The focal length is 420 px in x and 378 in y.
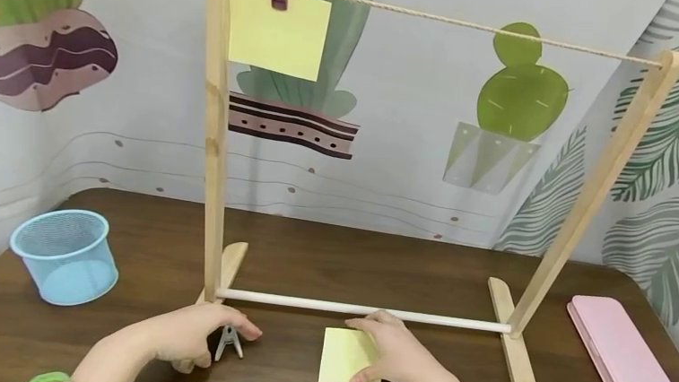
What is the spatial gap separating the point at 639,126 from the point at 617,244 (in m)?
0.463

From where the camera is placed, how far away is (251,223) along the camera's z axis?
76.0cm

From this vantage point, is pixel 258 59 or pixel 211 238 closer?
pixel 258 59

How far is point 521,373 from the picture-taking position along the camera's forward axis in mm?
530

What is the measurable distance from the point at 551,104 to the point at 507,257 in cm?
34.6

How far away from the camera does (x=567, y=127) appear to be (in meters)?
0.561

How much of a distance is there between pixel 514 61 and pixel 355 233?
16.27 inches

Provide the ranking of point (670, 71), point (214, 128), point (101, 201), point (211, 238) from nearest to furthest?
point (670, 71), point (214, 128), point (211, 238), point (101, 201)

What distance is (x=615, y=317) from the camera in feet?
1.963

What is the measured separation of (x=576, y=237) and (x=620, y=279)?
40.8 centimetres

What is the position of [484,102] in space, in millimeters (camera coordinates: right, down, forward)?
(195, -134, 548)

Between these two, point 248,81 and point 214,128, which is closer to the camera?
point 214,128

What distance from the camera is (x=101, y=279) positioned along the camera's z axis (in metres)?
0.594

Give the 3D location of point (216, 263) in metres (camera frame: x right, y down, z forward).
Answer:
(-0.147, 0.099, 0.545)

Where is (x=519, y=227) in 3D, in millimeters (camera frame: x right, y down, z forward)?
(321, 73, 717)

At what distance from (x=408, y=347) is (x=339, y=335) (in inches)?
4.30

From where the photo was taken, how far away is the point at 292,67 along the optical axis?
1.248ft

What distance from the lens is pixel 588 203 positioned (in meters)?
0.412

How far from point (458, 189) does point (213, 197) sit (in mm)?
375

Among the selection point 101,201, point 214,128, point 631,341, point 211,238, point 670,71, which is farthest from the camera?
point 101,201

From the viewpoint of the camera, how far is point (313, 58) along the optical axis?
372 mm

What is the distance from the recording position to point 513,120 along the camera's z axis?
21.89 inches

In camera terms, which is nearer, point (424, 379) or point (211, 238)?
point (424, 379)
